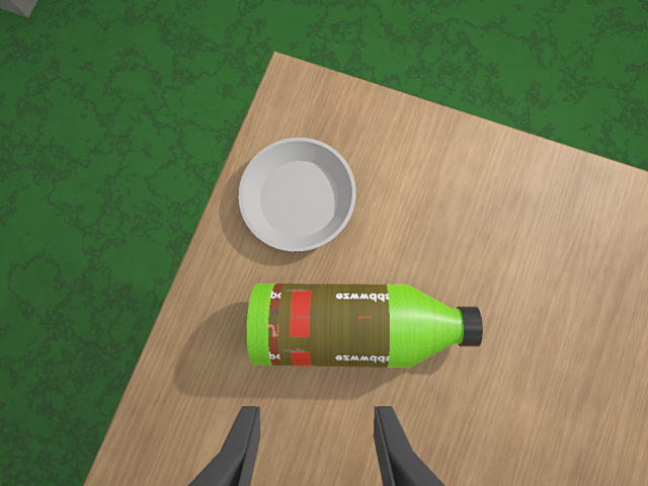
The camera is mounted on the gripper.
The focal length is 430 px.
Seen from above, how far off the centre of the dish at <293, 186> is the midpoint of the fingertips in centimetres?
13.8

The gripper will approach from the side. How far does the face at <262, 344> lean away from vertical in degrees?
62

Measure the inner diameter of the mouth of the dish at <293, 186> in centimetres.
9.3

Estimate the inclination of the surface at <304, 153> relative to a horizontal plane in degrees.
51

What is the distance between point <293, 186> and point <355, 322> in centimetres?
14.1

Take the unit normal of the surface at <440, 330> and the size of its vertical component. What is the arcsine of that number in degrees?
60

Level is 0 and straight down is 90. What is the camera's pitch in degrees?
79

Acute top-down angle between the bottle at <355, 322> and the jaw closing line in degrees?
1

